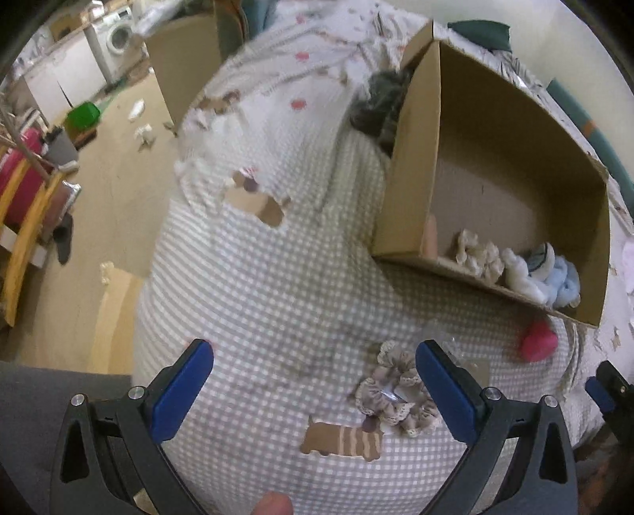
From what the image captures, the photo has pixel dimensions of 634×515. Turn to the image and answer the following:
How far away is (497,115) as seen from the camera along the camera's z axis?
0.515 feet

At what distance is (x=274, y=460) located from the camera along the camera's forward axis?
13.0 cm

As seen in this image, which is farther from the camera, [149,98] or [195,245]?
[149,98]

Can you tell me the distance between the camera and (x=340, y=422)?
0.155m

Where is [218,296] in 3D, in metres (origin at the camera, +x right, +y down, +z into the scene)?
(-0.074, 0.021, 0.179)

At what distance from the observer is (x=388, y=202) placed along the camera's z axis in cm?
19.3

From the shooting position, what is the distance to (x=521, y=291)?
0.609ft

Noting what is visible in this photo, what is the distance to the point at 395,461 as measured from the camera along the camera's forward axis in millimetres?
136

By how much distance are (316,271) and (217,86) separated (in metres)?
0.350

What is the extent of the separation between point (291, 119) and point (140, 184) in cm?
89.9

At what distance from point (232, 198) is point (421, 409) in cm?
24.0

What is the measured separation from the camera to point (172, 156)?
0.832m

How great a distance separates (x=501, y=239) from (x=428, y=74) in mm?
188

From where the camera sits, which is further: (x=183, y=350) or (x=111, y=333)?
(x=111, y=333)

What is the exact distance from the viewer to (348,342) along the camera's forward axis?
173 millimetres

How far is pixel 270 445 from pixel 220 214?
19.2 centimetres

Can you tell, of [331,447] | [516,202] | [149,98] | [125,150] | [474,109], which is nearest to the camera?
[331,447]

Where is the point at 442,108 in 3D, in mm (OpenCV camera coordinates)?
(136, -171, 191)

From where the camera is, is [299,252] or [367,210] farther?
[367,210]

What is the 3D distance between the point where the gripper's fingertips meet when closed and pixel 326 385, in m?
0.061

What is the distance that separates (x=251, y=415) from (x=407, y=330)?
0.434 ft

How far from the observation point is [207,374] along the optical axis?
0.099 meters

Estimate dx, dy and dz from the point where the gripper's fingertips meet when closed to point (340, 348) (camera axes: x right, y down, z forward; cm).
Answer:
(2.0, 2.4, 4.2)

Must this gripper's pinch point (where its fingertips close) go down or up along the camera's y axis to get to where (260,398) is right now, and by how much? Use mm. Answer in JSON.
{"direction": "down", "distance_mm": 59}

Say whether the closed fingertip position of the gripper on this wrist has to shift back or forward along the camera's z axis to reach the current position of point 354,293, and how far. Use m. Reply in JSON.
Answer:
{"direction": "forward", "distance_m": 0.052}

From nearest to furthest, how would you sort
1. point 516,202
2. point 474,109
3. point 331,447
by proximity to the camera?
point 331,447 → point 474,109 → point 516,202

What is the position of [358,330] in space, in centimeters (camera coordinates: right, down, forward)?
(3.3, 4.6, 17.5)
